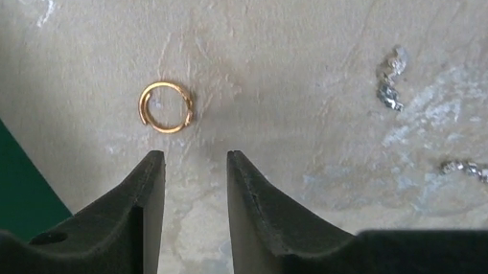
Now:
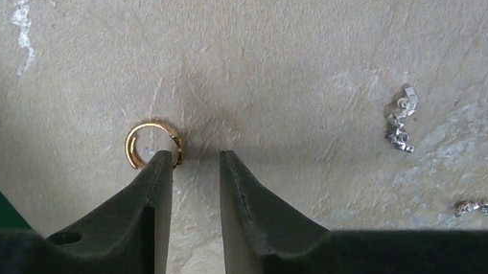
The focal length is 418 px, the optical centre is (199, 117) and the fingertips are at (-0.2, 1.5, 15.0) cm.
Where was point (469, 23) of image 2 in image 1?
out of view
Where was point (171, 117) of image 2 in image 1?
[177, 70]
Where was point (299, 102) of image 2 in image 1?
[297, 59]
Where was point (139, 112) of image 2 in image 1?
[148, 65]
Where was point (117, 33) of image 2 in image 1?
out of view
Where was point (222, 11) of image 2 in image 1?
out of view
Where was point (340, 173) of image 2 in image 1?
[334, 130]
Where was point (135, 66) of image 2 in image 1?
[147, 21]
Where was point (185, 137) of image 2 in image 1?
[190, 90]
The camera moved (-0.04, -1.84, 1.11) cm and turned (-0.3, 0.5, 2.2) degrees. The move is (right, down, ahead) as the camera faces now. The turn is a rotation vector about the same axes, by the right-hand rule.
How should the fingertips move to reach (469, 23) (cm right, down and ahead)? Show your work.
Match in image 1: out of view, so can't triangulate
Depth by eye: about 13.1 cm
Right of the camera = (x - centre x) * depth / focal length = (469 - 199) * 13.1 / 418 = 8.5 cm
Down from the camera = (y - centre y) * depth / focal length = (23 - 117) * 13.1 / 418 = -2.9 cm
Offset = (right, down, depth) - fingertips = (8.5, -2.9, 13.1) - (-0.2, 1.5, 15.0) = (8.7, -4.4, -1.9) cm
Between the fingers? no
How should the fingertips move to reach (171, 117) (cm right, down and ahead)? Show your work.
Match in image 1: (177, 70)
Lens distortion: small
With the camera's turn undone = (177, 70) rotated by (0.3, -0.5, -2.2) degrees = (171, 69)
Disparity in y = 69 - 117 = -48 px
Pixels from centre = 69 - 117 = -48 px
Depth = (focal length * move down - pixels from centre * move ahead) / disparity = (418 * (-1.84) - (-48) * 1.11) / (-48) = (-769.12 - (-53.28)) / (-48) = -715.84 / (-48) = 14.9 cm
Right of the camera = (x - centre x) * depth / focal length = (171 - 199) * 14.9 / 418 = -1.0 cm
Down from the camera = (y - centre y) * depth / focal length = (117 - 117) * 14.9 / 418 = 0.0 cm
Offset = (right, down, depth) - fingertips = (-1.0, 0.0, 14.9) - (-0.2, 1.5, 15.0) = (-0.8, -1.5, -0.1) cm
Between the fingers? maybe
